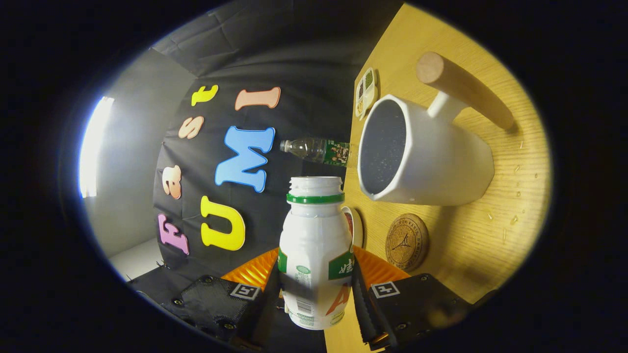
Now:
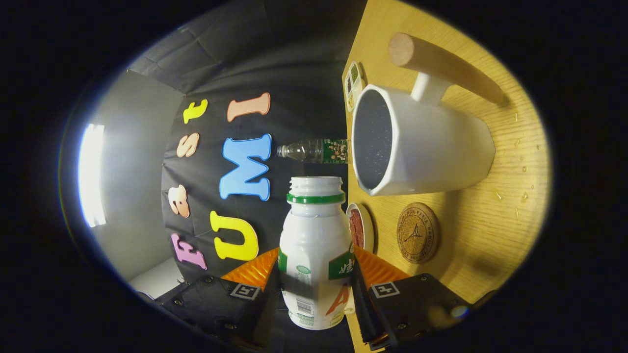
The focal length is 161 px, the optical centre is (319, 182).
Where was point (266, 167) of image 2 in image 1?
[265, 160]
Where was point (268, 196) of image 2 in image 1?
[262, 188]
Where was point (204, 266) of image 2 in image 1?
[186, 251]
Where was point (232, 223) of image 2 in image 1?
[222, 211]
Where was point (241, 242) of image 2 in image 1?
[228, 231]
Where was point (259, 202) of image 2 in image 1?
[253, 193]
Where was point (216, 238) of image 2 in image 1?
[203, 224]
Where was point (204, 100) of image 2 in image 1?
[215, 85]
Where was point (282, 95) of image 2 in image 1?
[292, 91]
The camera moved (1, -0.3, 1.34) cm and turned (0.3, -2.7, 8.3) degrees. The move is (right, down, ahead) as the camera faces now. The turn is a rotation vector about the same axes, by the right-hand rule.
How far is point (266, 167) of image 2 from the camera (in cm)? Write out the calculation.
Same point in image 1: (265, 160)
Lens distortion: small
Corrected for the turn = (265, 160) rotated by (-0.3, 2.7, -8.3) degrees = (271, 169)
Shift in x = 271 - 266 = 5 px, too small to triangulate
Depth by eye ≈ 70.4 cm
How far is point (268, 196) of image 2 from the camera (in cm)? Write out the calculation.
Same point in image 1: (262, 188)
Lens distortion: small
Corrected for the turn = (262, 188) rotated by (-0.3, 2.7, -8.3) degrees = (272, 196)
Shift in x = 272 - 268 = 4 px, too small to triangulate
Depth by eye ≈ 70.5 cm
